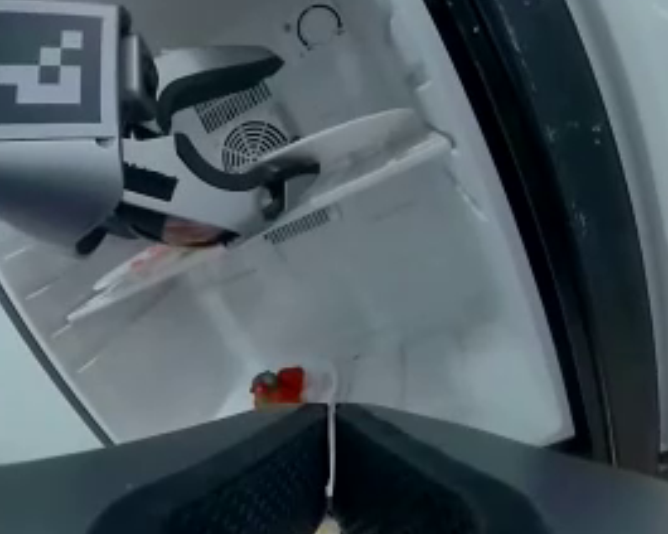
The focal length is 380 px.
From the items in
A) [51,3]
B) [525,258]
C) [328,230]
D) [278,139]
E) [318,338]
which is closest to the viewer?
[51,3]

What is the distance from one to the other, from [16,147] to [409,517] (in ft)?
0.491

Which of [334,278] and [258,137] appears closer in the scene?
[258,137]

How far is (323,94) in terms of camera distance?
362 mm

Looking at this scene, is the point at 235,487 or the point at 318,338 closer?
the point at 235,487

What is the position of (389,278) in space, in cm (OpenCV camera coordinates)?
(6.4, 1.3, 43.4)

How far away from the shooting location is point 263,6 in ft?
1.024

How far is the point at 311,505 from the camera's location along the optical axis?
0.107m

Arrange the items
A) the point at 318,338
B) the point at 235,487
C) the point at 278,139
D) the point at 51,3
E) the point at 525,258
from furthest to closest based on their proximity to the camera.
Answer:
the point at 318,338, the point at 278,139, the point at 525,258, the point at 51,3, the point at 235,487

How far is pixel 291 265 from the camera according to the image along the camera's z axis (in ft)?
1.488

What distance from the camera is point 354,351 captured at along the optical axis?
0.452 metres

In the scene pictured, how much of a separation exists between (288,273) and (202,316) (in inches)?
5.18

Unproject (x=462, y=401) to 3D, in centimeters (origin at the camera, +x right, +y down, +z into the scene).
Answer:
(10.9, 11.6, 31.2)

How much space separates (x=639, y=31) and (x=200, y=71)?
0.183m

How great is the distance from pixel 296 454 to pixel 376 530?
3.0cm

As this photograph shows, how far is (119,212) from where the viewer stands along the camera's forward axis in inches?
5.22

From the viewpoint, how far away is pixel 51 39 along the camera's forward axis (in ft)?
0.319

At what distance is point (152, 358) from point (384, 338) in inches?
10.29

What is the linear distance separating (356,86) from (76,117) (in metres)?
0.301

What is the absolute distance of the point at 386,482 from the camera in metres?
0.087

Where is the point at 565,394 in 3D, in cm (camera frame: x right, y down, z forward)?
(15.1, 8.6, 22.5)

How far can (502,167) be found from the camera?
0.168m

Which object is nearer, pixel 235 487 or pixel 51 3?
pixel 235 487
